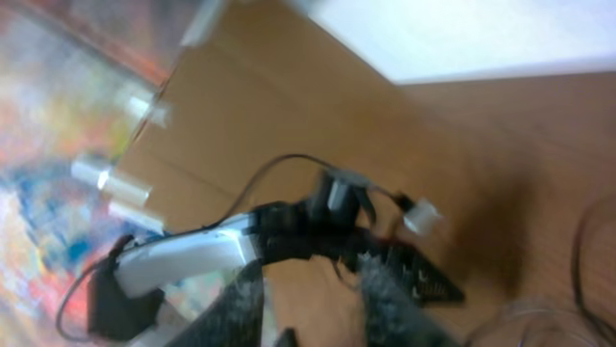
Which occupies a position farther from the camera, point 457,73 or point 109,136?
point 109,136

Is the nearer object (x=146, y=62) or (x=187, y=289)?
(x=146, y=62)

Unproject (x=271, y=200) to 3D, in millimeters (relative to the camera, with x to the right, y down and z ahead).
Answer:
(-114, 96, 1079)

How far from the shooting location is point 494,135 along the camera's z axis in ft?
1.80

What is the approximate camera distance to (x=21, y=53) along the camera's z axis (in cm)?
84.7

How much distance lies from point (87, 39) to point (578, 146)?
112.7 cm

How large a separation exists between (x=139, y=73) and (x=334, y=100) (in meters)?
0.60

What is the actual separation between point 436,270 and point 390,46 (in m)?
0.67

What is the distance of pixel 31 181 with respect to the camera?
927 millimetres

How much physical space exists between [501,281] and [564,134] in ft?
0.75

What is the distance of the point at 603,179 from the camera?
368 millimetres

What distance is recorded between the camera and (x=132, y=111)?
36.85 inches

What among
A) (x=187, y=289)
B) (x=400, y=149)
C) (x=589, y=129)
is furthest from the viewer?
(x=187, y=289)

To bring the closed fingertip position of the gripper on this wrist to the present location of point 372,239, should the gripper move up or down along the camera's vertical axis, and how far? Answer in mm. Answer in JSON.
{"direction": "down", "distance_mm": 56}

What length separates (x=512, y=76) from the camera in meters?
0.58

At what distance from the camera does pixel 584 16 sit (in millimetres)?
430

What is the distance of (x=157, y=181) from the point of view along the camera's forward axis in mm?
998

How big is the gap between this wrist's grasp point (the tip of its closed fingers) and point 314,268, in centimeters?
79.4

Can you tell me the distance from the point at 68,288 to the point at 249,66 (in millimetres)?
936

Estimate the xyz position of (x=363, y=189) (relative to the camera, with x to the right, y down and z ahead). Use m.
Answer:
(0.075, 0.022, 0.404)

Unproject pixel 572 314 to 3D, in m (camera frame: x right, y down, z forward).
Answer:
(0.284, 0.151, 0.329)

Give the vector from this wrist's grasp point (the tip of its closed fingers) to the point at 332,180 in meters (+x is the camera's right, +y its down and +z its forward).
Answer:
(0.036, -0.024, 0.314)

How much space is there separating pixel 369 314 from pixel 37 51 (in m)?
1.14

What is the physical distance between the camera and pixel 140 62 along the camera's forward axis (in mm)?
905

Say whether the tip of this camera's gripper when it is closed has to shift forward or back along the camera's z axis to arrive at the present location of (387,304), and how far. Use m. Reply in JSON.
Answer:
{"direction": "back", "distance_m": 0.029}

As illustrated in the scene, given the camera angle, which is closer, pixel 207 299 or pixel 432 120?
pixel 432 120

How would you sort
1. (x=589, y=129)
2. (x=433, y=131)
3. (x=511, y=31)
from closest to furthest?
(x=589, y=129), (x=511, y=31), (x=433, y=131)
